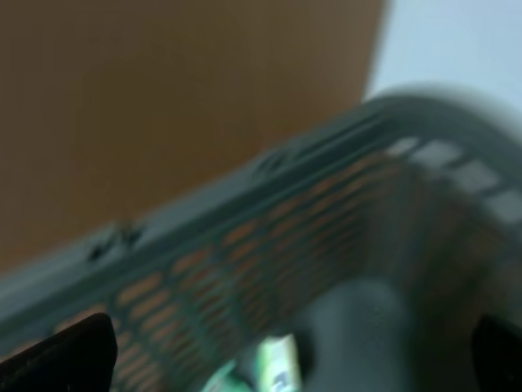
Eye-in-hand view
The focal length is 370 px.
### How far is it, along the gripper's heading, from the fingertips to the dark grey slatted basket near (406,198) (cm)? Format: JSON
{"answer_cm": 23.9}

### Test item: indicate whether the dark grey slatted basket near (406,198) is located left or right of the gripper. Format: JSON
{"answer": "right"}

